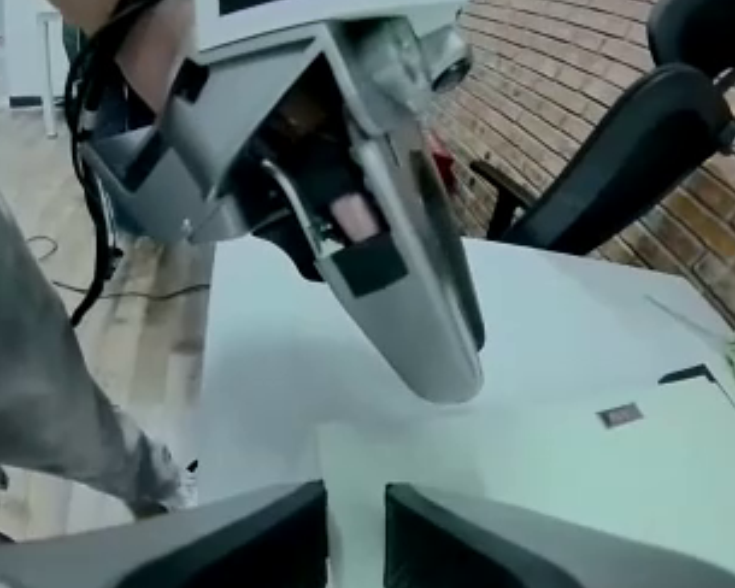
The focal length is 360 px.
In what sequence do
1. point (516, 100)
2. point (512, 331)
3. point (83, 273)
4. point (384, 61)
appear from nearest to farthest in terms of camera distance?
1. point (384, 61)
2. point (512, 331)
3. point (516, 100)
4. point (83, 273)

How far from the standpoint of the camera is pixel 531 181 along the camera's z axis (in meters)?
1.04

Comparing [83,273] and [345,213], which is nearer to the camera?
[345,213]

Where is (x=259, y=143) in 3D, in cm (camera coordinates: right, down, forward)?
(-3.3, -4.7, 10.6)

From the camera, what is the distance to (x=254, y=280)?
10.09 inches

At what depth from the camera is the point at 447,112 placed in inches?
59.20

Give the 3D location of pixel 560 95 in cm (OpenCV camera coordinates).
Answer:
(56.0, -58.0, 92.1)

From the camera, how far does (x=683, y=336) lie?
1.295ft

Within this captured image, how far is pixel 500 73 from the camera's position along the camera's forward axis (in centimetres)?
117.1

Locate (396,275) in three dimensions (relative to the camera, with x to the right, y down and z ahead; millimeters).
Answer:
(9, -5, 107)

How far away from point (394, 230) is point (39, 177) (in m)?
2.46

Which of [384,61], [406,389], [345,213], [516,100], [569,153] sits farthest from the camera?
[516,100]

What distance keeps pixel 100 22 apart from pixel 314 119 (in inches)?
3.98

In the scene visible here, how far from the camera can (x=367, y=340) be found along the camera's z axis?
0.24m

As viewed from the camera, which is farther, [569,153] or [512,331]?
[569,153]

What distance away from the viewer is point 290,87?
80mm

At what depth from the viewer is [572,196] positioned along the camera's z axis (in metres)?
0.37

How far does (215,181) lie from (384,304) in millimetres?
62

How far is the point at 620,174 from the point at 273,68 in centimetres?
42.0

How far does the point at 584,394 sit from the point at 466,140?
1324 mm

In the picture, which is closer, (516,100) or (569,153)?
(569,153)

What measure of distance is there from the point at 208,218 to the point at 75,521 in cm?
96.8

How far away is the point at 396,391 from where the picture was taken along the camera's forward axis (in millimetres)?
218
